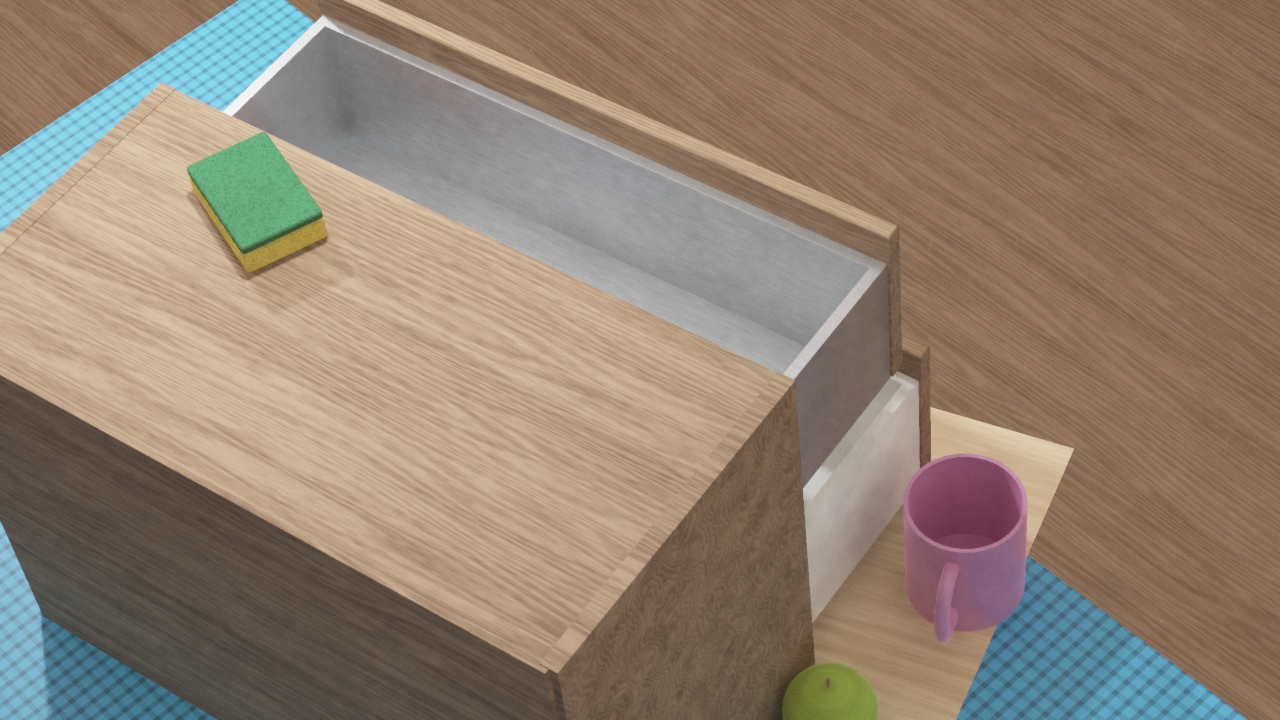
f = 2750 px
Question: Distance of the sponge at column 257, row 201 from the lens (metres)?
Answer: 1.72

Question: To grasp the sponge at column 257, row 201, what opening width is needed (metres)?
Answer: 0.06

Question: Judging by the image, how wide do you think the mug at column 964, row 519 is (metres)?
Answer: 0.08

Question: Please estimate the real-world length of the mug at column 964, row 519, taking its longest visible dimension. [metres]
Answer: 0.12

